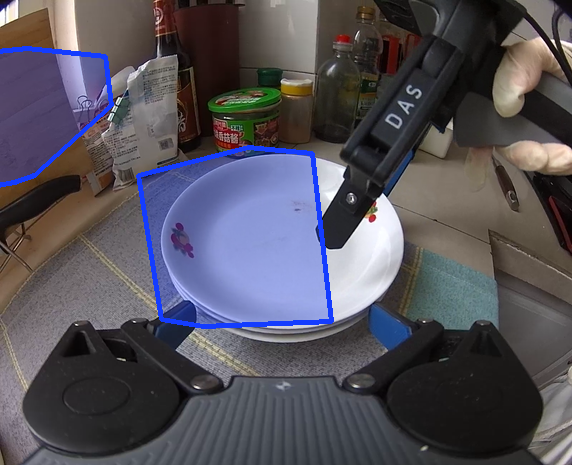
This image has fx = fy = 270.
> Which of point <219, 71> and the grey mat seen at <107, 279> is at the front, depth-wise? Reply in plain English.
The nearer to the camera, of point <219, 71> and the grey mat seen at <107, 279>, is the grey mat seen at <107, 279>.
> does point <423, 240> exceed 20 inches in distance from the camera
no
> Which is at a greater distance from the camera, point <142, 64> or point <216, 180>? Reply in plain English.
Ranking point <142, 64> and point <216, 180> by depth, the farther comes out as point <142, 64>.
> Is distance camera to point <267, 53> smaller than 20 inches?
yes
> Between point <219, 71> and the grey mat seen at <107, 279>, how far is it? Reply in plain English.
In the real scene, the grey mat seen at <107, 279> and point <219, 71> are separated by 13.6 inches, point to point.
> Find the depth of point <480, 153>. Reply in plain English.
Along the camera's viewing axis, point <480, 153> is 4.6 inches out.
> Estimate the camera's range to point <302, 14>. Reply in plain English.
In camera coordinates, point <302, 14> has a depth of 11.7 inches.
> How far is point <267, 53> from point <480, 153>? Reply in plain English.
As the crow flies, point <267, 53> to point <480, 153> is 15.5 inches.
